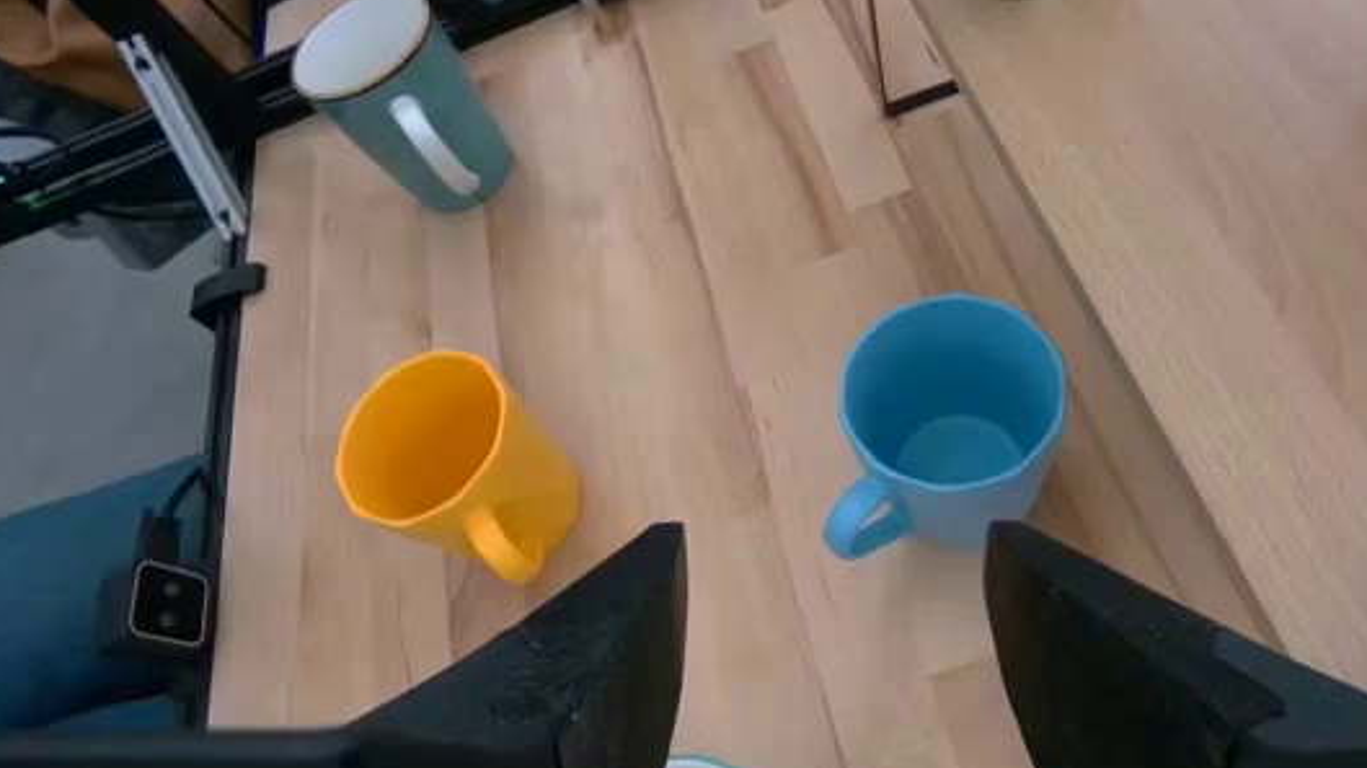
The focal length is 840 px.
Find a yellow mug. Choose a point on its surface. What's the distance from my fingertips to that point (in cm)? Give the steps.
Where the fingertips would meet: pixel (844, 555), depth ≈ 10.9 cm
Yellow mug: pixel (476, 484), depth ≈ 36.7 cm
Forward = object depth − fingertip depth = 36.7 − 10.9 = 25.8 cm
Right of the fingertips ≈ -13.6 cm
Down from the fingertips ≈ 1.3 cm
Distance = √(forward² + right² + down²) = √(25.8² + (-13.6)² + 1.3²) = 29.2 cm
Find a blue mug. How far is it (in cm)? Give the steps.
Pixel: (954, 378)
Edges: (936, 545), (966, 296)
Span in pixels = √((966 − 936)² + (545 − 296)²) = 251 px
Actual span ≈ 10.9 cm
Distance from the camera = focal length × actual span / span in pixels = 840 × 10.9 / 251 = 36.5 cm
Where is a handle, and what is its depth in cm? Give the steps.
Pixel: (458, 179)
Edges: (396, 100), (470, 193)
Span in pixels = √((470 − 396)² + (193 − 100)²) = 119 px
Actual span ≈ 7.4 cm
Distance from the camera = focal length × actual span / span in pixels = 840 × 7.4 / 119 = 52.2 cm
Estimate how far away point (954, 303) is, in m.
0.348
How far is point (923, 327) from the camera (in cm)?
36.0
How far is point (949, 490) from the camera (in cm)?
31.7
